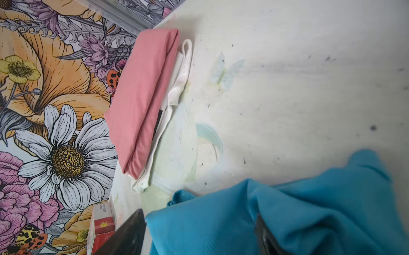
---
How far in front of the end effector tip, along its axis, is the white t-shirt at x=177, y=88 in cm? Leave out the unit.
15.5
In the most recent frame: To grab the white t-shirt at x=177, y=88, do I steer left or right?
left
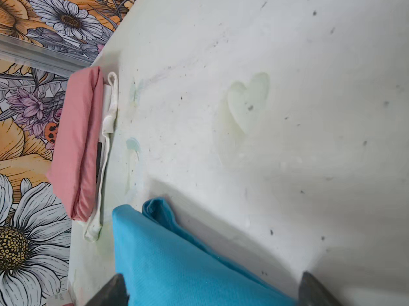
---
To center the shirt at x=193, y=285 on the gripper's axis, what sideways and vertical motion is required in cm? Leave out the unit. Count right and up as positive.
-1.2, -2.6
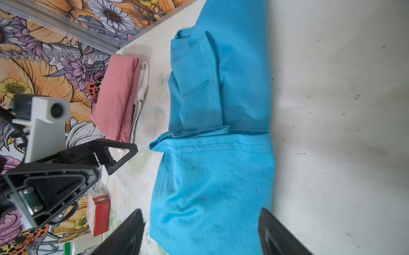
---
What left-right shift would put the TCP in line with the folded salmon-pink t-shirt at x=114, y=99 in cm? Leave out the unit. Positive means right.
-23.5
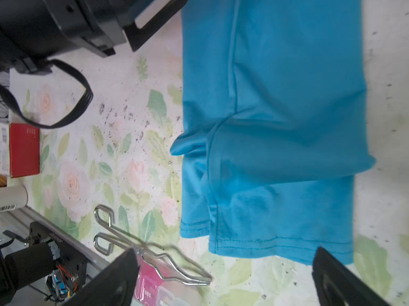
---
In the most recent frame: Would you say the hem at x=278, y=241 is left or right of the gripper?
right
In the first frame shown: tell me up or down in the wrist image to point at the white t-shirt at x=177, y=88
up
